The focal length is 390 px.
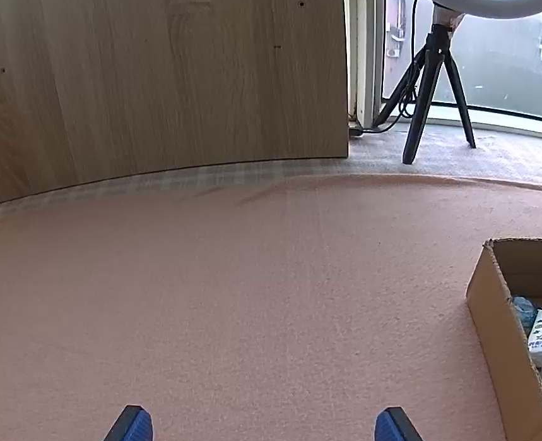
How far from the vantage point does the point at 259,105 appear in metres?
0.480

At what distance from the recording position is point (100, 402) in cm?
25.0

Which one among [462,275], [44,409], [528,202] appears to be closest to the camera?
[44,409]

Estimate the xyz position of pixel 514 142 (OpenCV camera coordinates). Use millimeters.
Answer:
(409, -156, 565)

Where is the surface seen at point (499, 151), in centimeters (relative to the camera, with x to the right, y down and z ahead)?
(35.5, -12.8, 53.6)

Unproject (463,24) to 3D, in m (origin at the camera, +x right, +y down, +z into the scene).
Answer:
(0.305, -0.339, 0.525)

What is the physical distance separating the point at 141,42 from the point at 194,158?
17.5 cm

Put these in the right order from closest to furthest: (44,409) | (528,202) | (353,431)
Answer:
(353,431), (44,409), (528,202)

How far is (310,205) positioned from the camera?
0.424 m

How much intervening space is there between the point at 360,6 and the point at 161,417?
0.542 meters

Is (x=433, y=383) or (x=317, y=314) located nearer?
(x=433, y=383)

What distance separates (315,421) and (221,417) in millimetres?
65

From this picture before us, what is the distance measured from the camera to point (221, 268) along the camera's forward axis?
35.6cm

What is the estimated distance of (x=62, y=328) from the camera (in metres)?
0.312

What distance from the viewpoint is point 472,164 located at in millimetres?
500

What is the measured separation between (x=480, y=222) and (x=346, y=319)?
212mm

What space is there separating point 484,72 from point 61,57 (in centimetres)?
64.6

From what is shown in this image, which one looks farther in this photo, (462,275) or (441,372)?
(462,275)

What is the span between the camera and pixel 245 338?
0.957ft

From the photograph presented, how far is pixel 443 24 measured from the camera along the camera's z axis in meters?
0.418

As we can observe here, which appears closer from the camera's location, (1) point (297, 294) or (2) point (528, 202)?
(1) point (297, 294)

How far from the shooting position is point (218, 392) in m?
0.254

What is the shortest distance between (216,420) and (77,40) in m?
0.480
